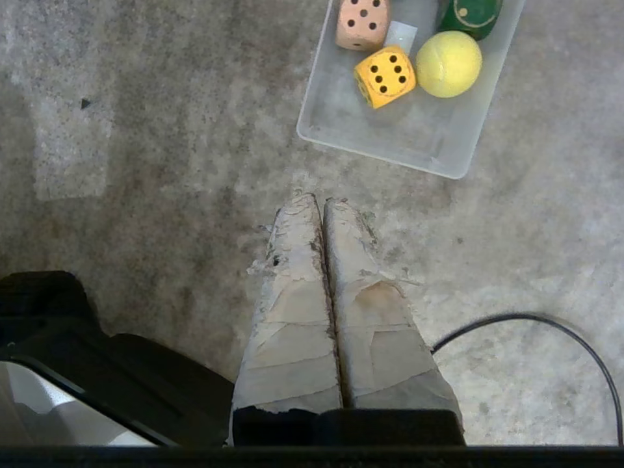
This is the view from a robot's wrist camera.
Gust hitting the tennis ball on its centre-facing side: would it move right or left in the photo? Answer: right
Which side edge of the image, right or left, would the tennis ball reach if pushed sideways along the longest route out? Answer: left
